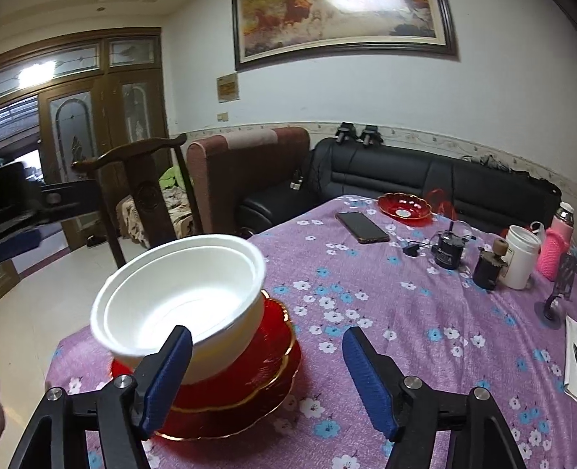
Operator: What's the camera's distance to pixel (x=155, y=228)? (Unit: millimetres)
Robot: About 773 mm
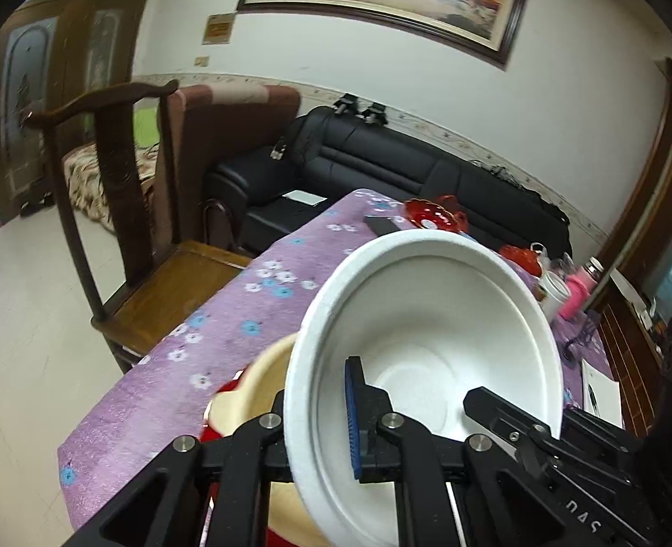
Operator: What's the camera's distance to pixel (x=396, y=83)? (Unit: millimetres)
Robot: About 1421 mm
